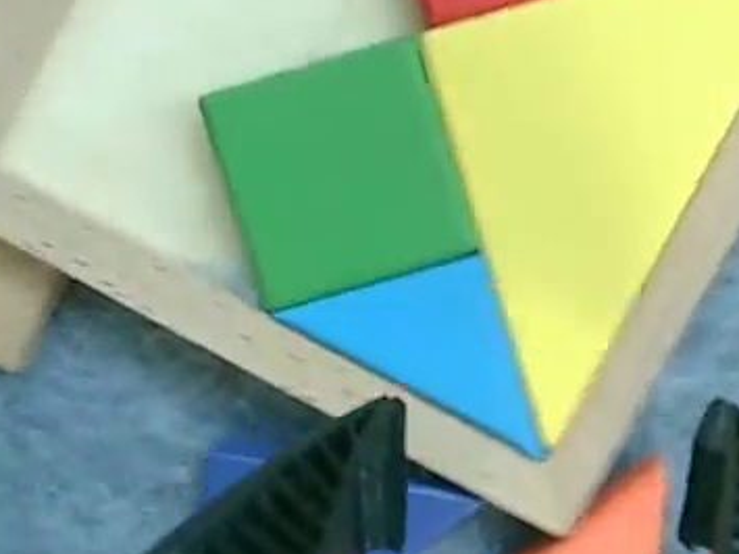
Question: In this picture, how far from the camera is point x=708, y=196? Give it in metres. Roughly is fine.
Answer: 0.14

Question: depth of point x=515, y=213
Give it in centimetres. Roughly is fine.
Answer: 15

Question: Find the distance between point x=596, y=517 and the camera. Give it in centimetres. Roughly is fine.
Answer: 15

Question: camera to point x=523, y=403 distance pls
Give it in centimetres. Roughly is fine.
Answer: 15

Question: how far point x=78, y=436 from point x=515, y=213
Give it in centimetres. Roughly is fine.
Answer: 9

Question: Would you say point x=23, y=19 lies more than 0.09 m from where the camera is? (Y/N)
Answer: Y.

